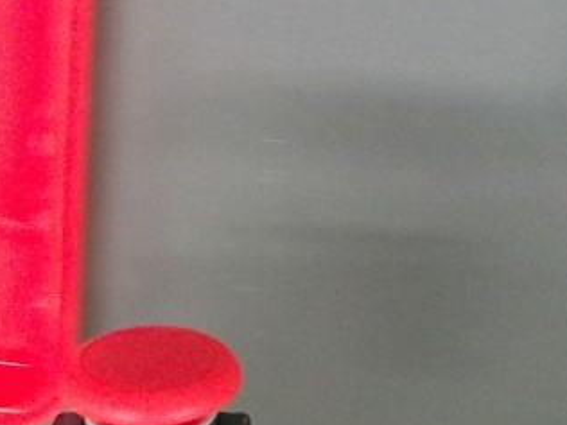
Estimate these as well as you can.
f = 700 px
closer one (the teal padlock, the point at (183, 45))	Not in view.
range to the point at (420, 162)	14 in.
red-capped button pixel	(160, 377)
